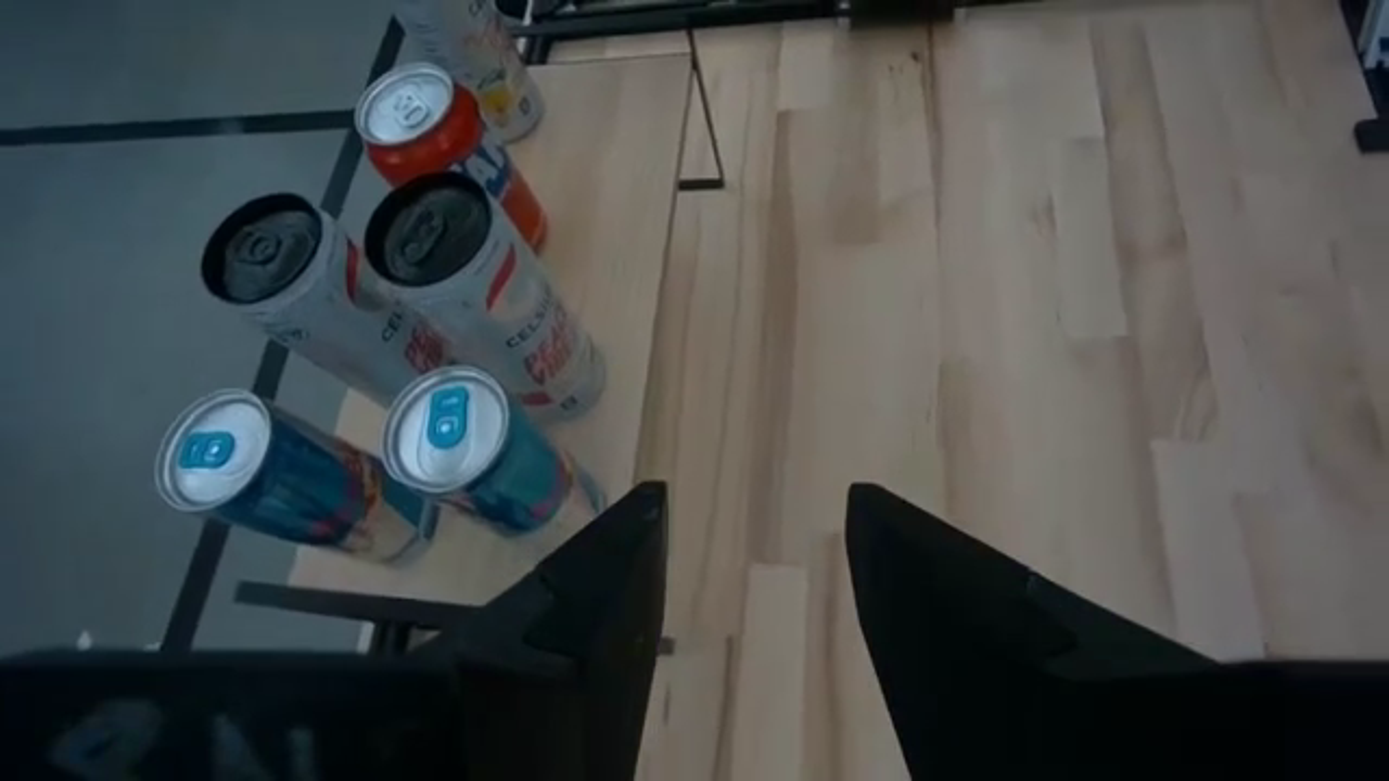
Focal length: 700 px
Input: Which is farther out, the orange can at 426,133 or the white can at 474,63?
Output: white can
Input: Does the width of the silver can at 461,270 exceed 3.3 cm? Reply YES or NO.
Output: YES.
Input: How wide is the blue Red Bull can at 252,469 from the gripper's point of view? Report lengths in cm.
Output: 5.0
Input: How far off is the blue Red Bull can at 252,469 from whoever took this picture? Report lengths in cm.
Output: 27.5
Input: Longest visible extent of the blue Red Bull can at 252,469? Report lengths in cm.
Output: 13.4
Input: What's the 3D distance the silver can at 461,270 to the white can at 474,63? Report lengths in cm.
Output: 23.7
